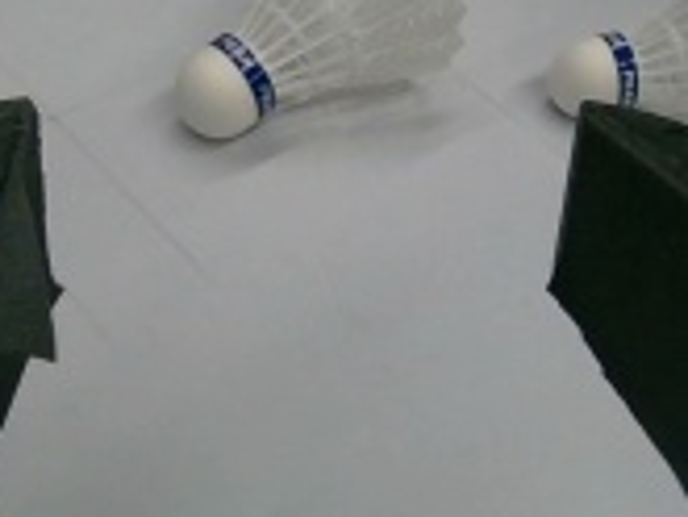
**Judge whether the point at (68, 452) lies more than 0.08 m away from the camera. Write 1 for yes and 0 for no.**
1

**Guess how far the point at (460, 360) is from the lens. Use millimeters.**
approximately 224 mm

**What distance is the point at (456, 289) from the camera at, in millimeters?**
approximately 238 mm

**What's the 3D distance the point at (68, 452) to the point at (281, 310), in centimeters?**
approximately 6.1 cm

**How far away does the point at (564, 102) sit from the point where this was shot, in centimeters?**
approximately 28.9 cm

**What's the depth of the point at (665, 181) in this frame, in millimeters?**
approximately 94 mm

